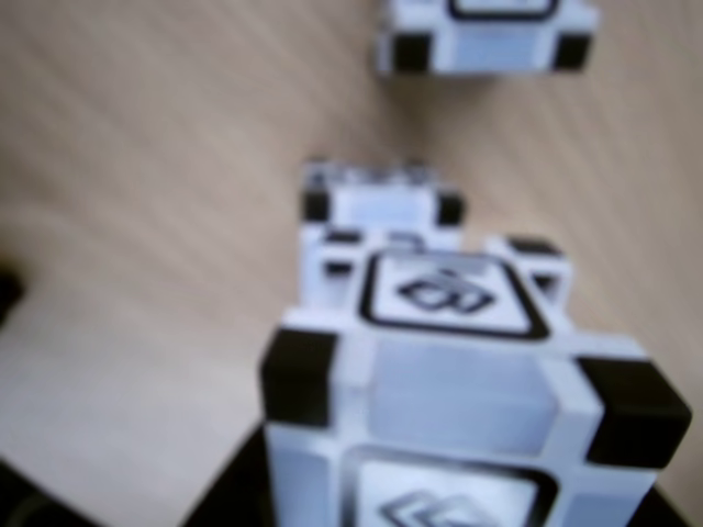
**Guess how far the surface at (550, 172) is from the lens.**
It's roughly 5.5 inches from the lens.

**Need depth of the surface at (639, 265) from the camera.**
Estimated at 6.0 inches.

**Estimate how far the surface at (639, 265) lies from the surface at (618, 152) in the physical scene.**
Roughly 2.7 inches.

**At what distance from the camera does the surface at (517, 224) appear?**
5.9 inches, roughly.

